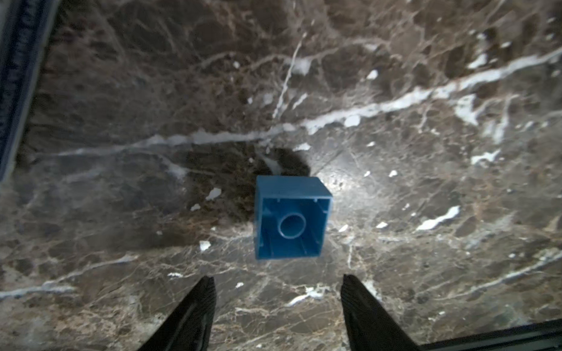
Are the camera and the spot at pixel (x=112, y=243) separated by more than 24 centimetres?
nope
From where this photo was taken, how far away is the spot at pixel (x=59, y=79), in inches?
About 3 inches from the camera.
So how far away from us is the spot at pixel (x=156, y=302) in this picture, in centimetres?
That's 12 centimetres.
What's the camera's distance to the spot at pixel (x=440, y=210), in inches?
Estimated at 5 inches.
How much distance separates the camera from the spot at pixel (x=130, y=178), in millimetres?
Around 91 millimetres.
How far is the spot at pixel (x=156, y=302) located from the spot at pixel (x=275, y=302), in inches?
It comes to 3 inches.
